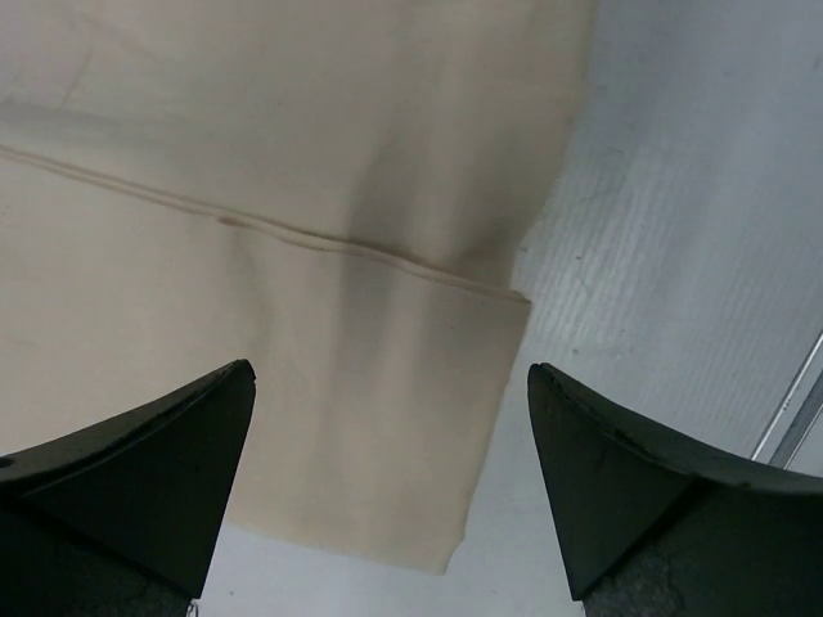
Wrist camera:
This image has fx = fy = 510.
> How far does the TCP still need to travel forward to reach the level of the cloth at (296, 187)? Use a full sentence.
To be level with the cloth, the gripper must still advance 121 millimetres.
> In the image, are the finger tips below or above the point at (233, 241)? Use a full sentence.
In the image, the finger tips are below the point at (233, 241).
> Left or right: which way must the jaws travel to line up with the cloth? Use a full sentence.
In the photo, the cloth is found to the left of the gripper.
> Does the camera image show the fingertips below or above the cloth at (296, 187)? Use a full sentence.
The fingertips appear below the cloth at (296, 187) in the camera image.
